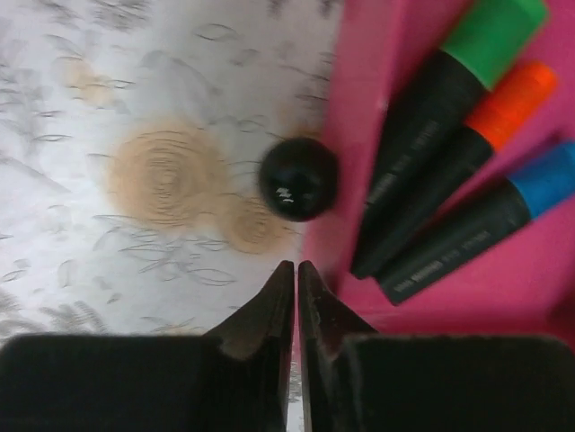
> Which of the spot at pixel x=191, y=22 or the spot at pixel x=393, y=219 is the shorter distance from the camera?
spot at pixel x=191, y=22
> Depth of the spot at pixel x=105, y=258 minus depth of the spot at pixel x=8, y=118 (cm)?
2.8
> Along the viewing direction, how far away is the spot at pixel x=436, y=18 (cm)?
14.6
> Which is at less depth: the spot at pixel x=497, y=31 or the spot at pixel x=574, y=190?
spot at pixel x=497, y=31
